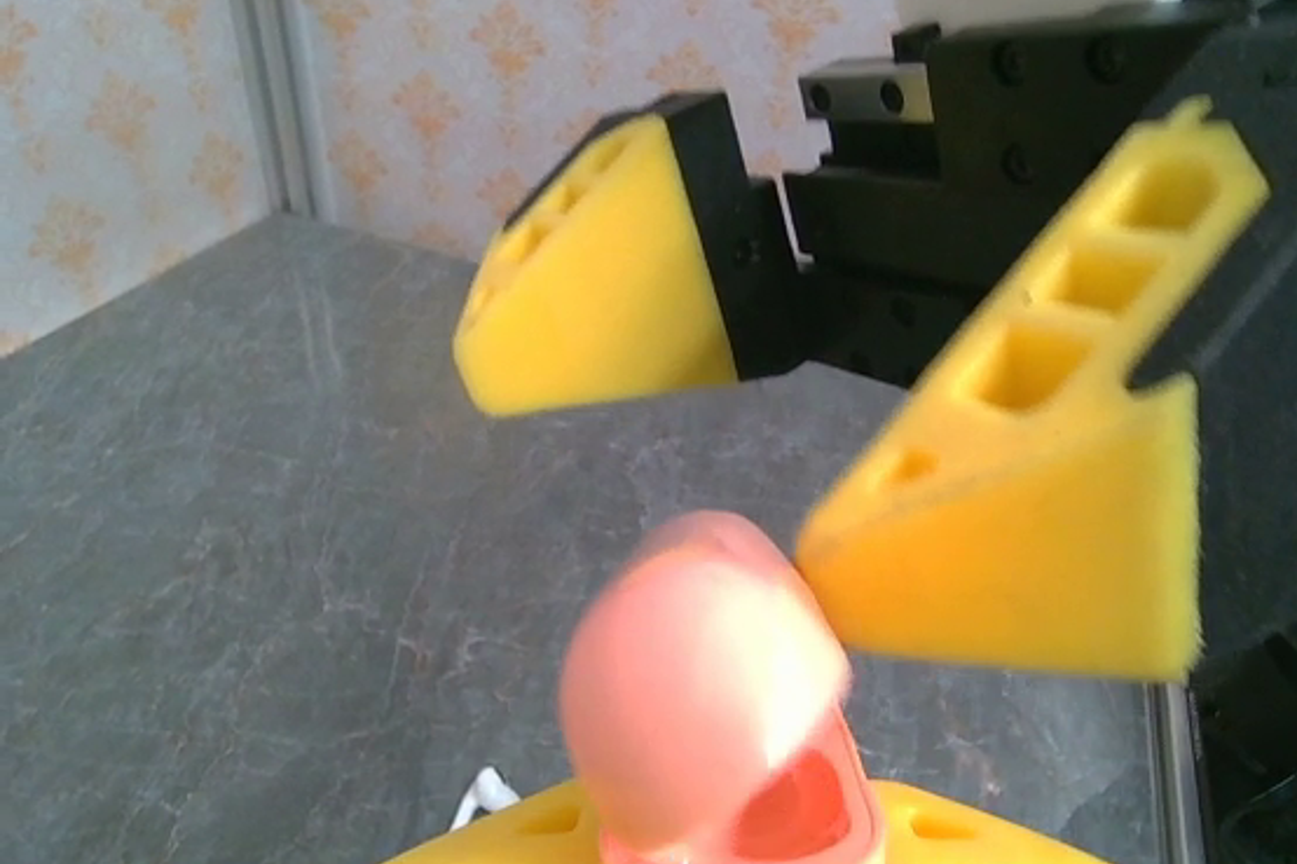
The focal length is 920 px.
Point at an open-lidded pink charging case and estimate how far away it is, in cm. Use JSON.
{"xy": [705, 673], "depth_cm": 6.0}
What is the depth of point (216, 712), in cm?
39.9
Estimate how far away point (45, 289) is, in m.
0.612
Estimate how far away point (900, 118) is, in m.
0.169
